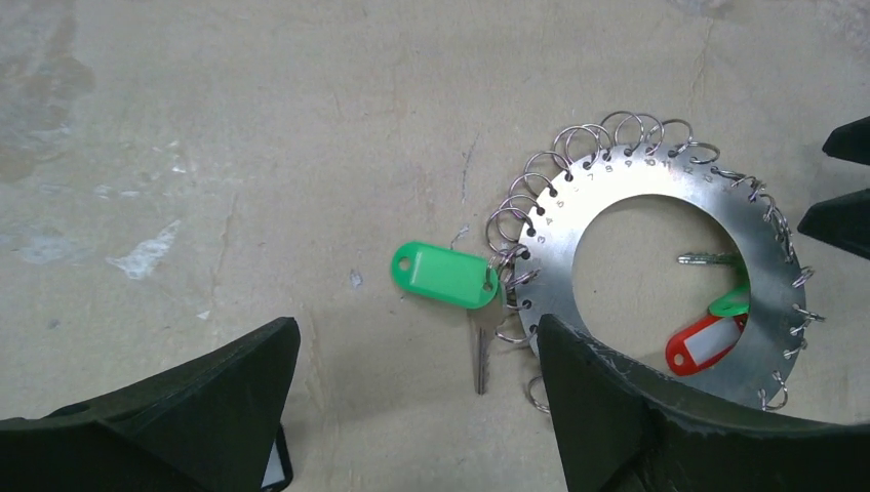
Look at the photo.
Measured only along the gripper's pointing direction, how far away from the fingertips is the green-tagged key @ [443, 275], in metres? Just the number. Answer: 0.037
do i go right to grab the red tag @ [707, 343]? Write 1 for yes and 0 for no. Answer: 1
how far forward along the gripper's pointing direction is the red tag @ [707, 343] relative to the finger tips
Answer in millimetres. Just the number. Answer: 30
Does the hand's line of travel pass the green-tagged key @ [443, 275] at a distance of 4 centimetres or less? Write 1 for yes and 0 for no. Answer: 1
